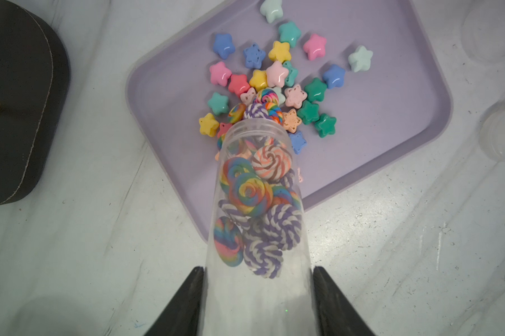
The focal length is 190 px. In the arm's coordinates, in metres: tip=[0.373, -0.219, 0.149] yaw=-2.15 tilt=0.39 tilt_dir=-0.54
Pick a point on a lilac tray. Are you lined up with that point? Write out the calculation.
Lilac tray: at (385, 87)
Spot straight below the gripper: (256, 275)
Error right in the image ≈ 0.137 m
Error up in the image ≈ 0.123 m
Image right, in the arm's axes = (cos(yaw), sin(yaw)) = (cos(-2.15), sin(-2.15)) = (-0.547, -0.837)
Image up, in the arm's axes = (-sin(yaw), cos(yaw)) = (0.837, -0.547)
Move = error right × image right + error up × image up = 0.137 × (-0.547, -0.837) + 0.123 × (0.837, -0.547) = (0.028, -0.182) m
New position = tip + move = (0.373, -0.219) + (0.028, -0.182) = (0.401, -0.401) m
Distance to move = √(0.028² + (-0.182)²) = 0.184 m
Lined up (within 0.02 m)? 0.184 ≥ 0.02, so no
